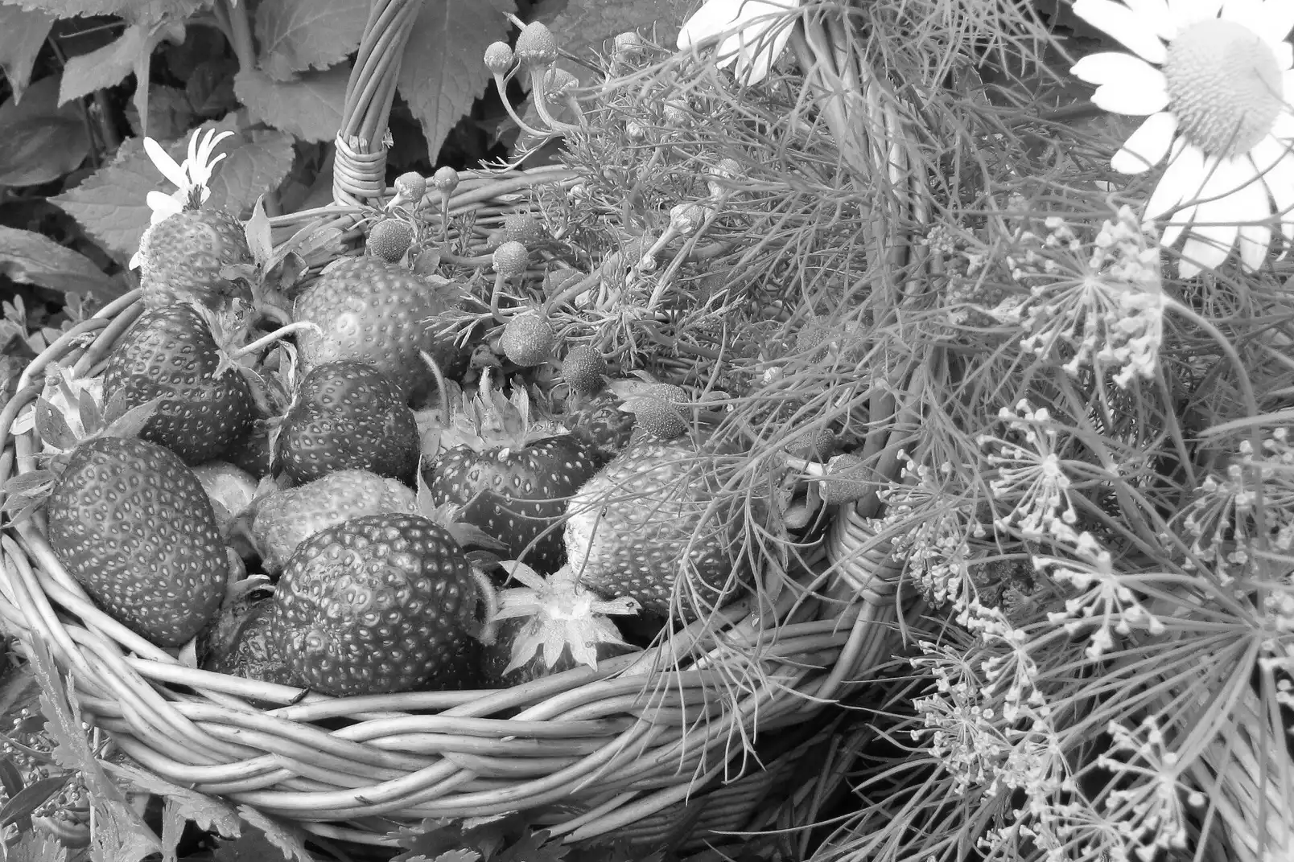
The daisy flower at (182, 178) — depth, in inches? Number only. 14.1
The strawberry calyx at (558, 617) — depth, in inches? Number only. 10.9
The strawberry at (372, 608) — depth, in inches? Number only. 10.4
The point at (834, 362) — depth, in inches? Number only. 9.9
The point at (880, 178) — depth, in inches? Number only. 9.6
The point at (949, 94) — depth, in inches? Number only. 10.1
